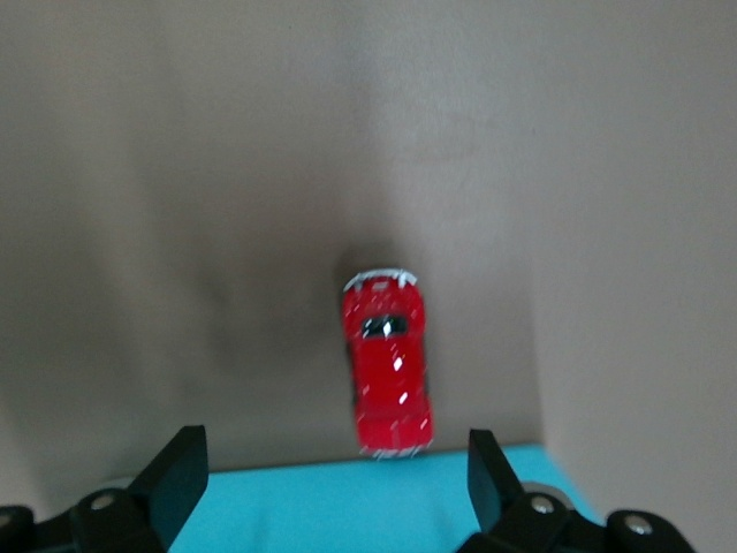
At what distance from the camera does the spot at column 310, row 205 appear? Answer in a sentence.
The camera sees the spot at column 310, row 205 at a depth of 24.5 centimeters.
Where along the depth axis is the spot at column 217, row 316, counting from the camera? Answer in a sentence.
The z-distance from the camera to the spot at column 217, row 316 is 26.0 centimeters.
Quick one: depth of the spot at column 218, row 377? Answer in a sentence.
In camera coordinates, the spot at column 218, row 377 has a depth of 27.0 centimeters.
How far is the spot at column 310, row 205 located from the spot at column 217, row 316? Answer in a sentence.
Measured in 3D, the distance from the spot at column 310, row 205 to the spot at column 217, row 316 is 8.5 centimeters.
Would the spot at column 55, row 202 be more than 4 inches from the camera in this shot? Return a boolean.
true
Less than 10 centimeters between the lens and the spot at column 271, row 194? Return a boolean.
false
